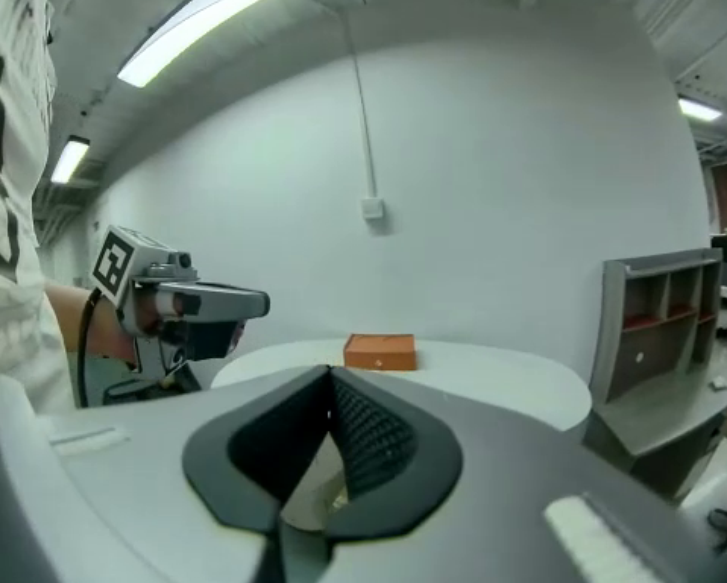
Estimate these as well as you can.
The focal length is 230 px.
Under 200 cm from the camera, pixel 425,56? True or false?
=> true
